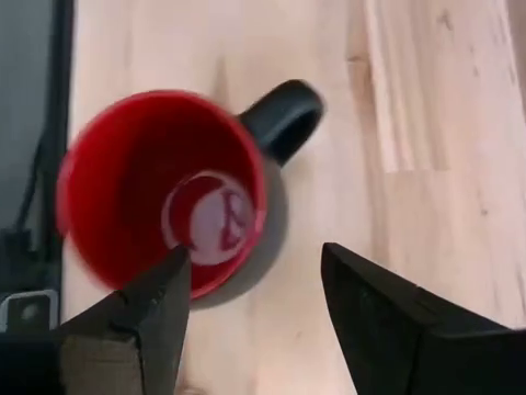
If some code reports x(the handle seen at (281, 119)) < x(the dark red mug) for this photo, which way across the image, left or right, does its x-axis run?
left

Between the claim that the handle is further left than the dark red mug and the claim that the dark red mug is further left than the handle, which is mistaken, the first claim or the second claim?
the first claim

